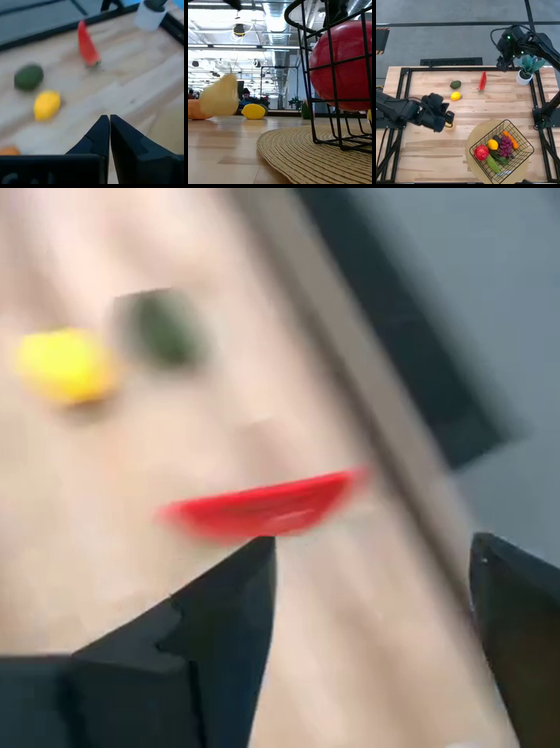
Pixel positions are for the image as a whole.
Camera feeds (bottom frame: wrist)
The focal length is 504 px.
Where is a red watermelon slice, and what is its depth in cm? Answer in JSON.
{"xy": [266, 504], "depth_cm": 38.7}
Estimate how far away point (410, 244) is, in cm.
159.1
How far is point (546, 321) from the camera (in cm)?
160.1
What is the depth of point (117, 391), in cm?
44.6
